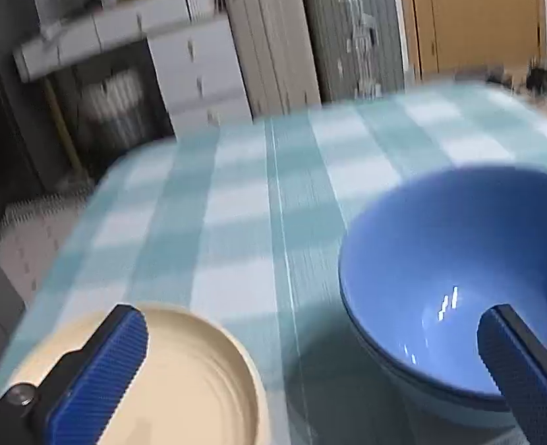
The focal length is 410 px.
[request] Work out how far pixel (x=176, y=173) is from pixel (x=321, y=337). I need it in cm. Just the number.
[reply] 38.1
[request] Is the separation between pixel (x=283, y=165) and the camera under 85 cm?
[reply] Yes.
[request] Compute the depth of pixel (x=328, y=268) in camera coordinates. I need it in cm. Just the number.
[reply] 35.1
[request] Please give distance of pixel (x=328, y=268) from pixel (x=254, y=105). I need it in cm. Just the number.
[reply] 139.2
[request] camera to pixel (x=176, y=173) distance pls
I need it in cm. Just the number.
[reply] 58.7
[request] From where this photo was taken, how far away is pixel (x=465, y=32)? I need it in cm. Just the number.
[reply] 190.3
[request] Relative to the camera, is pixel (x=254, y=105) farther off than pixel (x=321, y=337)?
[reply] Yes.
